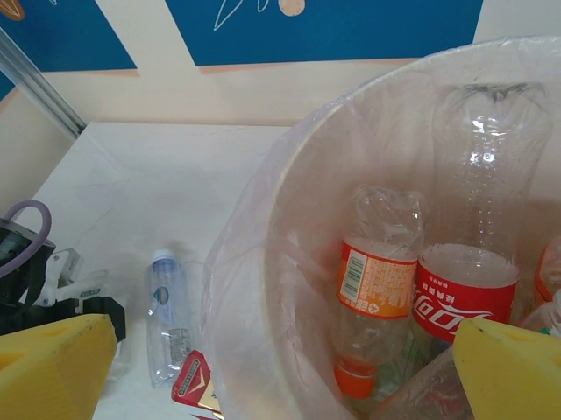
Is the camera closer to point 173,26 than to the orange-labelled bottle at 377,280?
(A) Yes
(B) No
B
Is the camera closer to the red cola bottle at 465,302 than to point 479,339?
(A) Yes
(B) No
B
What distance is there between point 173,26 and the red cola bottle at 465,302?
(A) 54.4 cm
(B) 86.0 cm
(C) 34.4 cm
A
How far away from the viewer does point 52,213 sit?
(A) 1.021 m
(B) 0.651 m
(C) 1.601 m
B
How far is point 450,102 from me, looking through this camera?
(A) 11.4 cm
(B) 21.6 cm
B
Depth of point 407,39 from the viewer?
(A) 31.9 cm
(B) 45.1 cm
B
